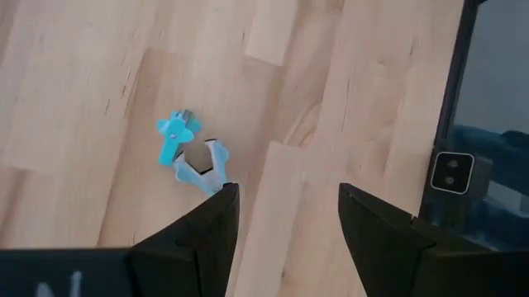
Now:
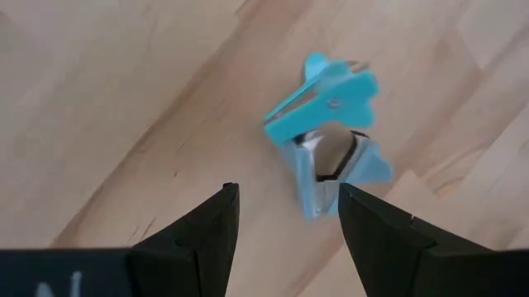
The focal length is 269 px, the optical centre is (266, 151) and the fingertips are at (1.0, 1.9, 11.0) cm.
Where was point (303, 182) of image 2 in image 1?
[187, 178]
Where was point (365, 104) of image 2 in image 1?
[185, 129]
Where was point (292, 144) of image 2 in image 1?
[172, 162]
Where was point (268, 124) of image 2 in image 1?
[158, 158]
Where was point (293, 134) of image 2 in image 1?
[171, 157]
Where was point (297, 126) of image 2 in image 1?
[169, 153]
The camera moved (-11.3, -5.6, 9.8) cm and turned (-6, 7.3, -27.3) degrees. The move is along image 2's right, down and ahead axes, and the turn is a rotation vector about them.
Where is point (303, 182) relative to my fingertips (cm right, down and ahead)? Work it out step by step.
Match in image 1: (187, 178)
Lens distortion: small
Without the rotation = (187, 178) rotated by (6, -7.3, 27.3) degrees = (152, 102)
Disparity in x = 152 - 303 = -151 px
Pixels from centre = 152 - 266 = -114 px
Depth = (focal length * move right - pixels from centre * move ahead) / disparity = (269 * (-11.3) - (-114) * 9.8) / (-151) = (-3039.7 - (-1117.2)) / (-151) = -1922.5 / (-151) = 12.7 cm
Right of the camera = (x - centre x) * depth / focal length = (303 - 266) * 12.7 / 269 = 1.7 cm
Down from the camera = (y - centre y) * depth / focal length = (182 - 151) * 12.7 / 269 = 1.5 cm
Offset = (right, down, depth) - fingertips = (1.7, 1.5, 12.7) - (1.0, 1.9, 11.0) = (0.7, -0.4, 1.7) cm
Would the fingertips close on that exact spot? no
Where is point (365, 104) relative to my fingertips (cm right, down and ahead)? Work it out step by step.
Match in image 1: (185, 129)
Lens distortion: small
Without the rotation = (185, 129) rotated by (6, -7.3, 27.3) degrees = (173, 54)
Disparity in x = 173 - 365 = -192 px
Pixels from centre = 173 - 266 = -93 px
Depth = (focal length * move right - pixels from centre * move ahead) / disparity = (269 * (-11.3) - (-93) * 9.8) / (-192) = (-3039.7 - (-911.4)) / (-192) = -2128.3 / (-192) = 11.1 cm
Right of the camera = (x - centre x) * depth / focal length = (365 - 266) * 11.1 / 269 = 4.1 cm
Down from the camera = (y - centre y) * depth / focal length = (104 - 151) * 11.1 / 269 = -1.9 cm
Offset = (right, down, depth) - fingertips = (4.1, -1.9, 11.1) - (1.0, 1.9, 11.0) = (3.1, -3.8, 0.1) cm
Would the fingertips close on that exact spot? no
